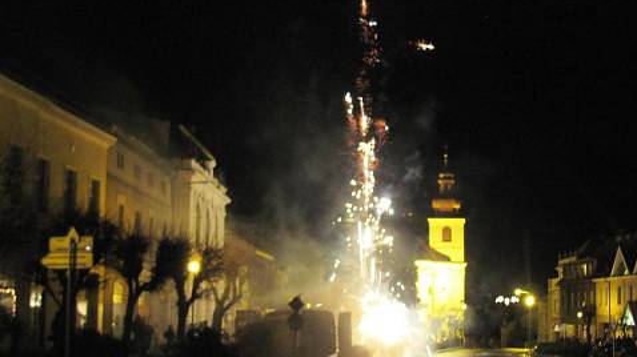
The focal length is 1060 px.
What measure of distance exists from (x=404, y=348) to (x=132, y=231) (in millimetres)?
27953

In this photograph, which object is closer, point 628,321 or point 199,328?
point 199,328

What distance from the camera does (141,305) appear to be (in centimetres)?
5093

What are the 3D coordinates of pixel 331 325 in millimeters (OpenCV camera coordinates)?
(610, 7097, 51155)

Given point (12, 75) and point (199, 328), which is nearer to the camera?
point (12, 75)

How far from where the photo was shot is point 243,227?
78.1 metres

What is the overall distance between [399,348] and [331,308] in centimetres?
1135

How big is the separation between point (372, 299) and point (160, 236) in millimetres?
20801

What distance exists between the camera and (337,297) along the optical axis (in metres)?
75.6

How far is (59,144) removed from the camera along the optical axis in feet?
128

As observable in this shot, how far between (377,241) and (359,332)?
22.2ft

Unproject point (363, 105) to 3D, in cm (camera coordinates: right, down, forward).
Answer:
(200, -325, 4760)

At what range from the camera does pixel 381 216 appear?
72236mm

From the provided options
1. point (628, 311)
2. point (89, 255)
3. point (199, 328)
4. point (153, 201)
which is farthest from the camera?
point (628, 311)

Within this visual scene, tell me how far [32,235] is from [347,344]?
25862 mm

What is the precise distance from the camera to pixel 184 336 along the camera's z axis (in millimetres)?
41687

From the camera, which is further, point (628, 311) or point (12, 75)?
point (628, 311)

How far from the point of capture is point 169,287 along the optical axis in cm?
5298

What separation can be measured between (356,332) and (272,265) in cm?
1429

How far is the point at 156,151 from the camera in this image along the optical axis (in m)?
53.1

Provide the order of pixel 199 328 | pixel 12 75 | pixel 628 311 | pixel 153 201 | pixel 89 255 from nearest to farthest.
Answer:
1. pixel 89 255
2. pixel 12 75
3. pixel 199 328
4. pixel 153 201
5. pixel 628 311

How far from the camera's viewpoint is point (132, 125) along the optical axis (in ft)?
172

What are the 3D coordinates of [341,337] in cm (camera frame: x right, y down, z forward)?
(118, 807, 5376)
